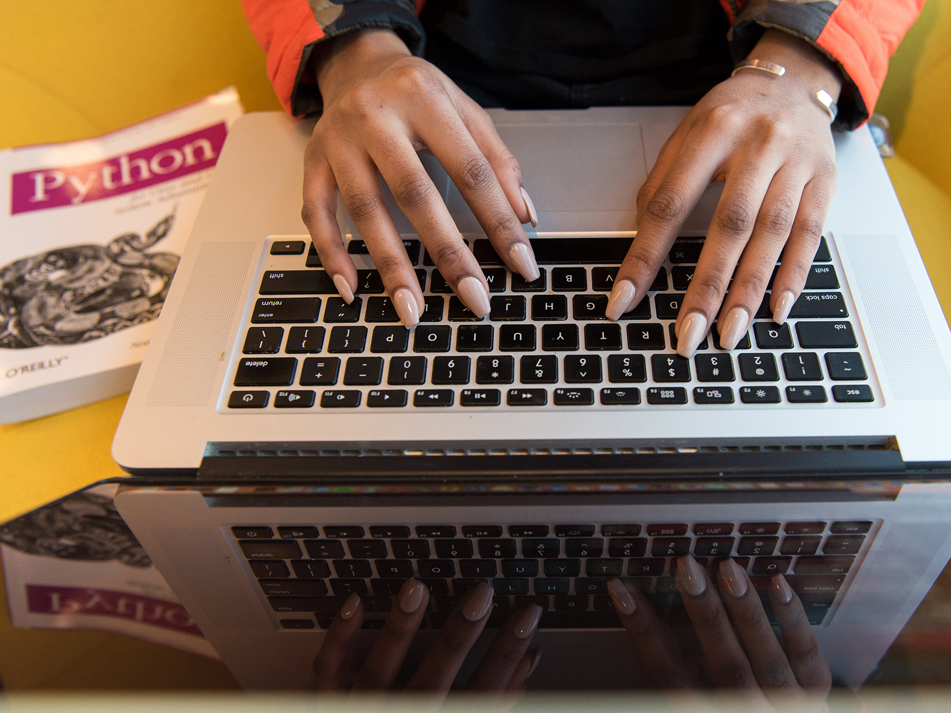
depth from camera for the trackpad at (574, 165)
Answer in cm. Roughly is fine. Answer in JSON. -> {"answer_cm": 38}
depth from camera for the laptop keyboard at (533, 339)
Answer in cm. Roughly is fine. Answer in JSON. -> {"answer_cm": 32}
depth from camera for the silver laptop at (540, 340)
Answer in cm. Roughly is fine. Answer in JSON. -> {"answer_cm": 32}
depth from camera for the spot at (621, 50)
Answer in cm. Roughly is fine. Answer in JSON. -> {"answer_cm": 45}
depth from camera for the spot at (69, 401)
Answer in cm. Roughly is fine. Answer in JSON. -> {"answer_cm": 37}
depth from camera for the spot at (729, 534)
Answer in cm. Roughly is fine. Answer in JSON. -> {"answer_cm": 26}
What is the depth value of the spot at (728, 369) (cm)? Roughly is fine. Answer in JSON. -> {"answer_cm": 31}
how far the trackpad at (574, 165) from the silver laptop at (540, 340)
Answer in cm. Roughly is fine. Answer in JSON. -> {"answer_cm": 12}
